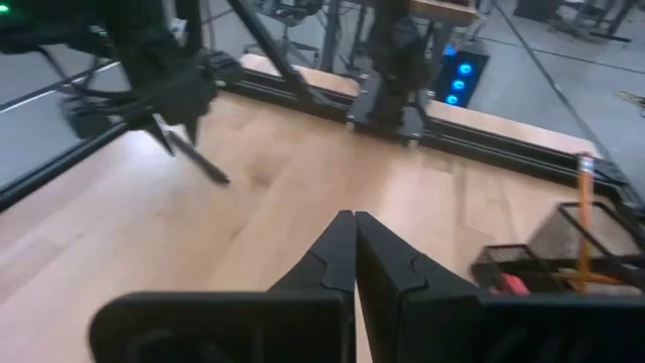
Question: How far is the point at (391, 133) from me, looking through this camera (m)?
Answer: approx. 0.528m

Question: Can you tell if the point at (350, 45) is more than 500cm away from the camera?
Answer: no

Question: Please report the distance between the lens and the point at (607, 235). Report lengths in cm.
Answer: approx. 30.6cm

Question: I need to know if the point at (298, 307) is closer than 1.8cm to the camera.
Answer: no

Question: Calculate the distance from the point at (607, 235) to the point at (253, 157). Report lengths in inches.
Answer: approx. 15.9in

